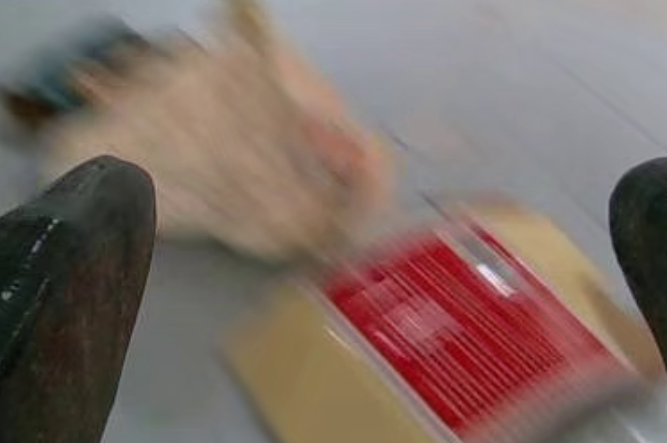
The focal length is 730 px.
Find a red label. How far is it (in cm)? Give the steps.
Position in the image: (467, 325)
Edge pixels: (390, 247), (540, 402)
Span in pixels = sqrt((540 - 390)^2 + (402 - 247)^2) = 216 px
Physical span: about 7.3 cm
Distance = focal length * physical span / span in pixels = 730 * 7.3 / 216 = 24.7 cm
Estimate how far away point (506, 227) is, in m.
0.295
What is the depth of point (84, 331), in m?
0.074
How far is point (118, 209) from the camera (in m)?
0.085
